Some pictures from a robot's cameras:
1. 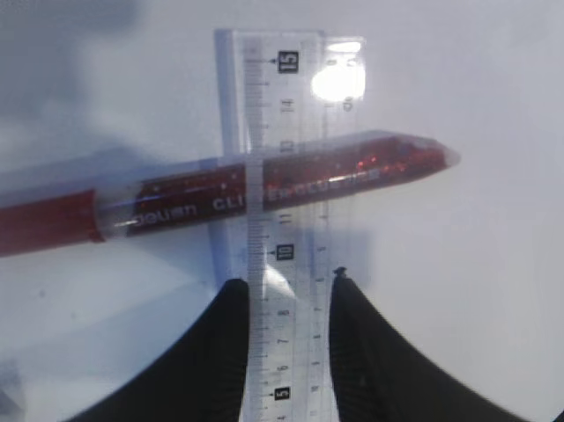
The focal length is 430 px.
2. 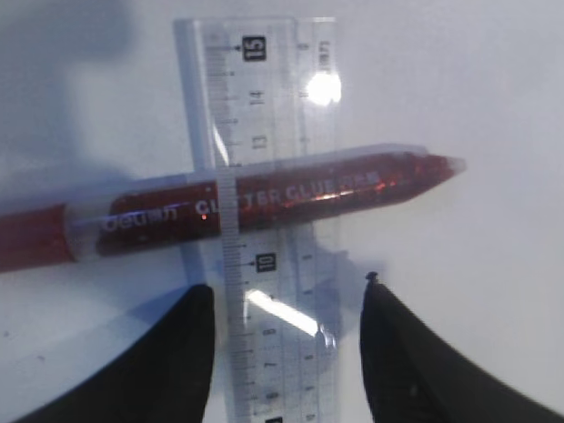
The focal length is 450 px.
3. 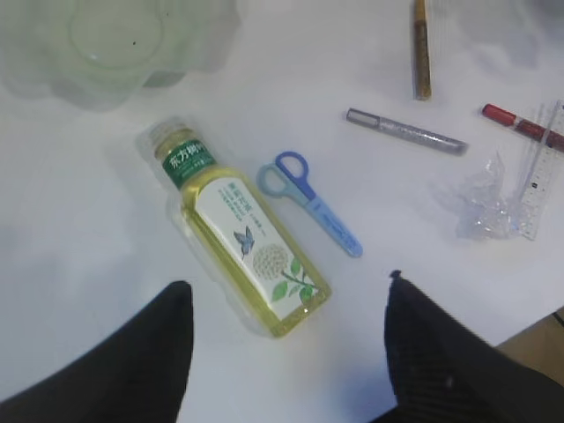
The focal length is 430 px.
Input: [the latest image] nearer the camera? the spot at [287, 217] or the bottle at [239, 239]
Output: the bottle at [239, 239]
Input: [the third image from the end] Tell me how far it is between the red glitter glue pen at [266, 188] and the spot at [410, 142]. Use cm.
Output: 4.3 cm
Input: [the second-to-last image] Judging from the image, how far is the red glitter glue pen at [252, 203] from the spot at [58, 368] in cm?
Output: 6.8 cm
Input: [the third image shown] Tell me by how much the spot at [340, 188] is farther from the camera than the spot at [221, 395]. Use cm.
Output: 7.2 cm
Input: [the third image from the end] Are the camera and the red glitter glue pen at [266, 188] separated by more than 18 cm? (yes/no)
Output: no
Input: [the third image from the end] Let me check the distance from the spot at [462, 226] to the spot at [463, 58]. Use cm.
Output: 5.1 cm
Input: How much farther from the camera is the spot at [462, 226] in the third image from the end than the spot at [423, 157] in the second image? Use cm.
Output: 2.4 cm
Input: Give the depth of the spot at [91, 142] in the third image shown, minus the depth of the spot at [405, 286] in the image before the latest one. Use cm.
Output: 27.6 cm
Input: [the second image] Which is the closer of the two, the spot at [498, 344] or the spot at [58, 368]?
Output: the spot at [58, 368]
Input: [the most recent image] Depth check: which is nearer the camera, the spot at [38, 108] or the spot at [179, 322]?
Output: the spot at [179, 322]
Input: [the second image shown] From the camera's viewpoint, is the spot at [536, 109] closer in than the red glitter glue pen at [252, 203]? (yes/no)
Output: no
